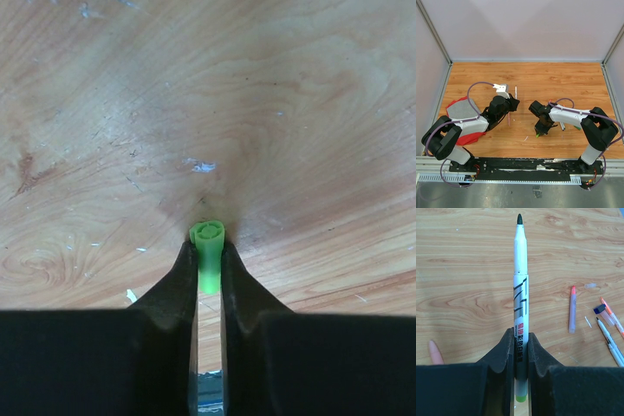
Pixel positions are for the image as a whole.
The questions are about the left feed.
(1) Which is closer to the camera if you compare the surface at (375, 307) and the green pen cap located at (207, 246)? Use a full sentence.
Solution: Measured from the camera, the closer of the surface at (375, 307) and the green pen cap located at (207, 246) is the green pen cap located at (207, 246).
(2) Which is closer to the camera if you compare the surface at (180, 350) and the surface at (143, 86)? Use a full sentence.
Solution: Measured from the camera, the closer of the surface at (180, 350) and the surface at (143, 86) is the surface at (180, 350).
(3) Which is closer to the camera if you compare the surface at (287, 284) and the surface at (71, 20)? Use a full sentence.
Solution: Measured from the camera, the closer of the surface at (287, 284) and the surface at (71, 20) is the surface at (71, 20).
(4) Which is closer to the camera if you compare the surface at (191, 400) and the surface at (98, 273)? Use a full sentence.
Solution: Measured from the camera, the closer of the surface at (191, 400) and the surface at (98, 273) is the surface at (191, 400).
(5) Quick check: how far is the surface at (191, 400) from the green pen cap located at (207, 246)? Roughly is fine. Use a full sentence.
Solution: A straight line from the surface at (191, 400) to the green pen cap located at (207, 246) would be 7 centimetres long.
